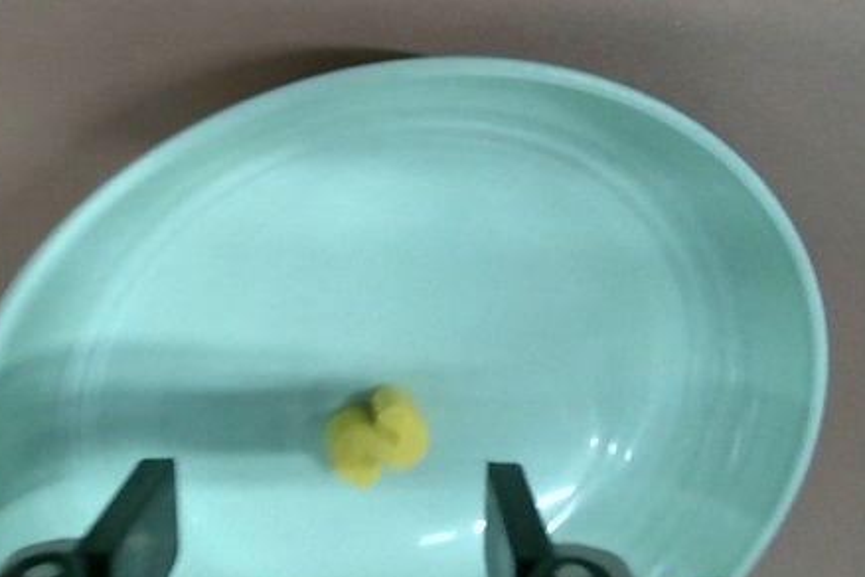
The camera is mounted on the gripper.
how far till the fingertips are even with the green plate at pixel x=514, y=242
0.018m.

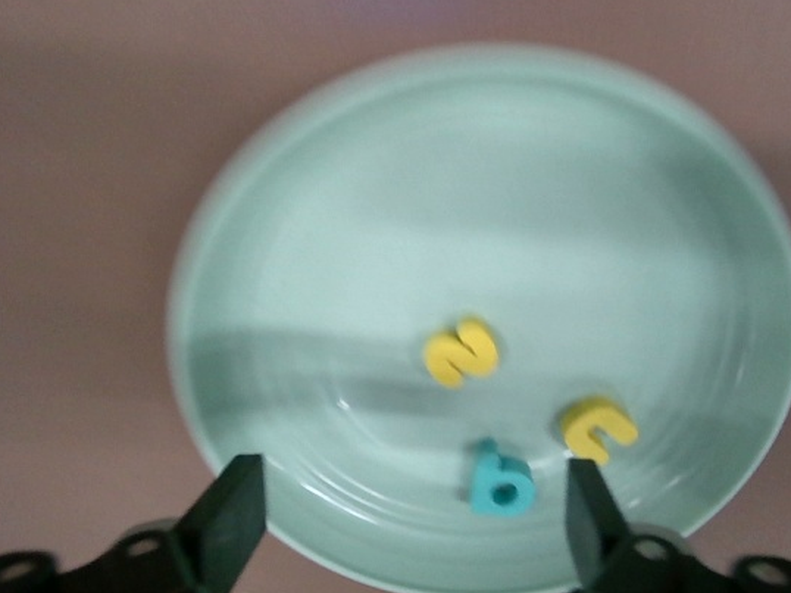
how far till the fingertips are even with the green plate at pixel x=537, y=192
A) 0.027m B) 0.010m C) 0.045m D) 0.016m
A

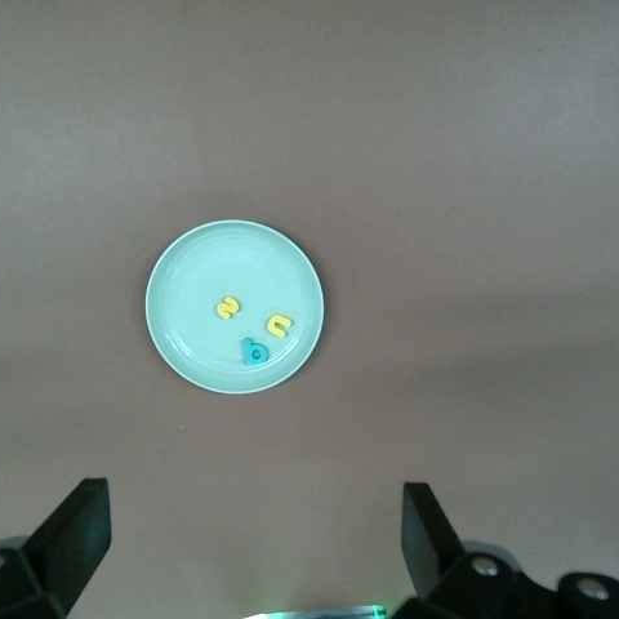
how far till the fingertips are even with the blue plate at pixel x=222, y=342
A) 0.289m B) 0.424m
B

